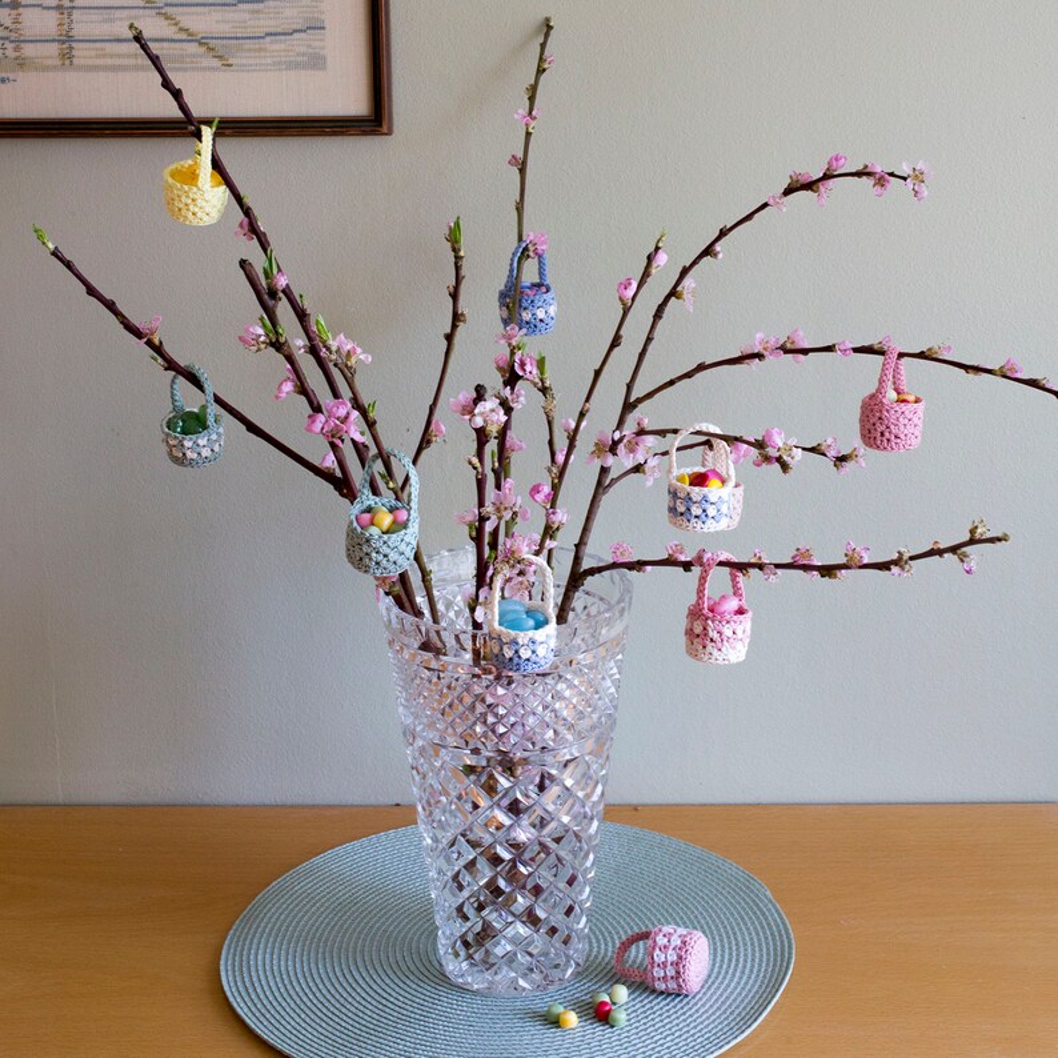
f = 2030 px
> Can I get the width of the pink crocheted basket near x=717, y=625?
0.04 metres
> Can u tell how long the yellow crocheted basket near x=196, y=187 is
0.06 metres
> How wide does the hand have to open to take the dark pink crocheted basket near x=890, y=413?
0.04 metres
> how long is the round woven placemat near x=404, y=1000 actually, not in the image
0.39 metres
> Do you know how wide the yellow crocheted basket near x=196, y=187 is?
0.04 metres
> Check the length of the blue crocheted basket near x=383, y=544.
0.08 metres
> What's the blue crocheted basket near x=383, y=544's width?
0.04 metres
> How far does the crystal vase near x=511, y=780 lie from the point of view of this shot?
1.36 metres
